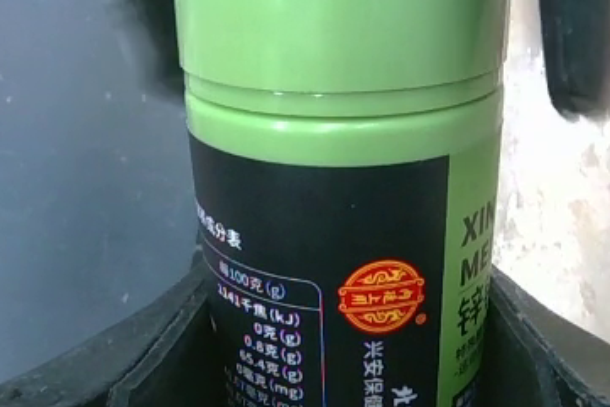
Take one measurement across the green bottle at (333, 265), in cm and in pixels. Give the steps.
True span ≈ 4.4 cm
Edge pixels: (208, 265), (490, 265)
Span in pixels = 490 - 208 = 282 px
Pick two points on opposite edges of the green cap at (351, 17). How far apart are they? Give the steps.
True span ≈ 4.4 cm
Edge pixels: (178, 23), (506, 13)
Span in pixels = sqrt((506 - 178)^2 + (23 - 13)^2) = 328 px
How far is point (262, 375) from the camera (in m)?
0.102
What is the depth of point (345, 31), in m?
0.079
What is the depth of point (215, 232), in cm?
10.0
